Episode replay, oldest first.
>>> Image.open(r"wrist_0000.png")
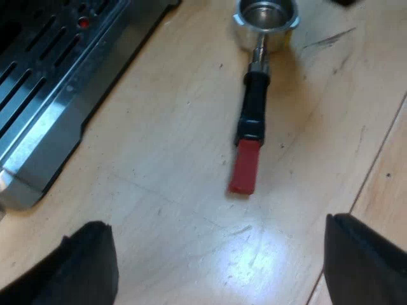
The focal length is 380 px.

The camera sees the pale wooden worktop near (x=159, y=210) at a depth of 34.2 cm.
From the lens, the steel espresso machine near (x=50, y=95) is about 31.7 cm away.
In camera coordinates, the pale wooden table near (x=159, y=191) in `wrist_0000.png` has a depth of 34.7 cm.
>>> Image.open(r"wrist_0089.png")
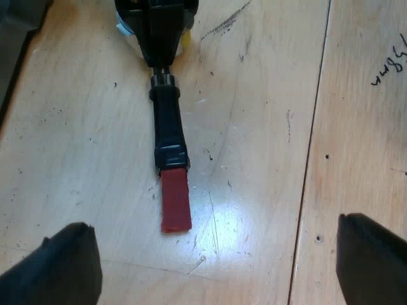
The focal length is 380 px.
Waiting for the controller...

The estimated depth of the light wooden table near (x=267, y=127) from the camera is 33.3 cm.
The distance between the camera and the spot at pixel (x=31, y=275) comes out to 8.5 cm.
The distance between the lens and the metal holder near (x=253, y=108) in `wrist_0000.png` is 34.6 cm.
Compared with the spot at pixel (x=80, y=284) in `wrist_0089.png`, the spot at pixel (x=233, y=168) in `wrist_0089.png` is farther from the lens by 21.8 cm.
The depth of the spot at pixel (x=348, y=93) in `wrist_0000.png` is 38.2 cm.
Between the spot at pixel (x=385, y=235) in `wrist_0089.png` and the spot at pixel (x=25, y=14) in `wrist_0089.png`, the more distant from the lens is the spot at pixel (x=25, y=14) in `wrist_0089.png`.
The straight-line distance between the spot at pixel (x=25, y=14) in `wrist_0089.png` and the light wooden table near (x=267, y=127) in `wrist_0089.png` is 21.9 cm.
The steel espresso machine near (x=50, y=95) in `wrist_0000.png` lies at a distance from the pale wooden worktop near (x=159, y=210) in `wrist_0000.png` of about 13.1 cm.
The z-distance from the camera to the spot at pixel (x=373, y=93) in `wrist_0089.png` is 34.7 cm.
